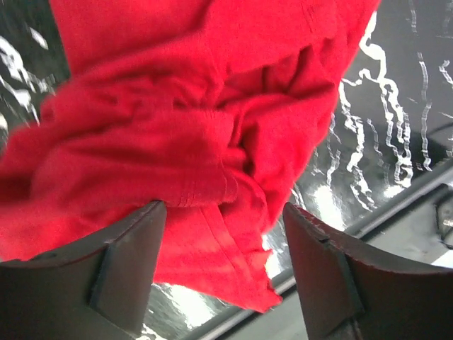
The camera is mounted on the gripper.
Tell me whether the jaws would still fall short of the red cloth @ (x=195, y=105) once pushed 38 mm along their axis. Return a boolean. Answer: true
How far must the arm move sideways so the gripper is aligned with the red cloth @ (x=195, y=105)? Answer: left: 2.0 cm
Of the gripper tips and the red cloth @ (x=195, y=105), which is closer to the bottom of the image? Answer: the gripper tips
